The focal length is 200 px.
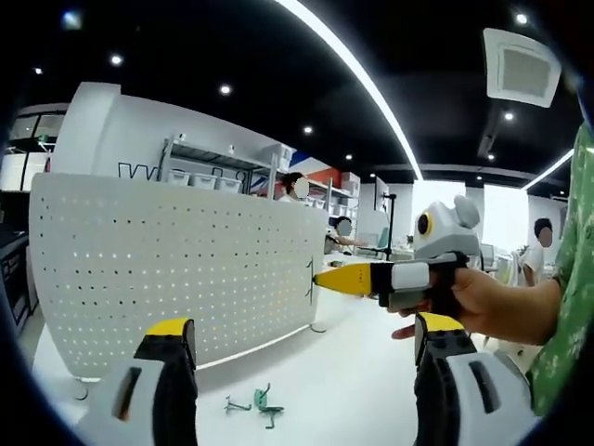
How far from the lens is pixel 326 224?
0.586m

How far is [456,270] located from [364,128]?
3.849m

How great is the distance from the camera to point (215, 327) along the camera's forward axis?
334 mm

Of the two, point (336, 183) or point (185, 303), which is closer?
point (185, 303)

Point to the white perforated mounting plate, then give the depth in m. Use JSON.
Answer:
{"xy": [176, 269], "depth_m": 0.275}

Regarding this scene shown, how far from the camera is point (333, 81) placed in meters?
2.061

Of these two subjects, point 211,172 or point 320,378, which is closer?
point 320,378

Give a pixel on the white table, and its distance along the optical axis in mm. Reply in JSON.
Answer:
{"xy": [334, 391], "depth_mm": 290}

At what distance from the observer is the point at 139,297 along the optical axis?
0.221m

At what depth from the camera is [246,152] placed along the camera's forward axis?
3061 millimetres

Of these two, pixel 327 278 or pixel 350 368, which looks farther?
pixel 350 368

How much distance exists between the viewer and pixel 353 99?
244.7 centimetres

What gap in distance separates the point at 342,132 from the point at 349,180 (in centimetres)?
161.2

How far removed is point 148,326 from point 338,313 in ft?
2.052

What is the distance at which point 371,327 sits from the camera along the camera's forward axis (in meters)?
0.572

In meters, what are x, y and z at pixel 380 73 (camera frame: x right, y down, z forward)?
(0.991, -1.923, 1.741)

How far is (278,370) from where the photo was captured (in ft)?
1.155

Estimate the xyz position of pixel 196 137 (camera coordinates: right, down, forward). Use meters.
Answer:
(-1.531, -1.316, 2.334)

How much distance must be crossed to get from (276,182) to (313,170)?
1334mm
